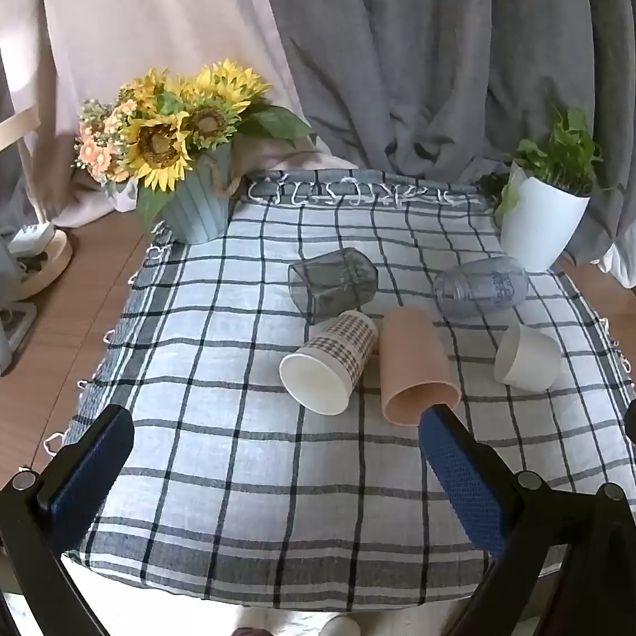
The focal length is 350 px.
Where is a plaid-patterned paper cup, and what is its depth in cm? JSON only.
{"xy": [323, 372], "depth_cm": 29.6}
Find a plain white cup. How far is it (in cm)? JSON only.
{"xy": [528, 359], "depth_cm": 28.6}
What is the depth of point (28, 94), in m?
0.437
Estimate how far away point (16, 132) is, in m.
0.392
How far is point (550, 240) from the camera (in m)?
0.406
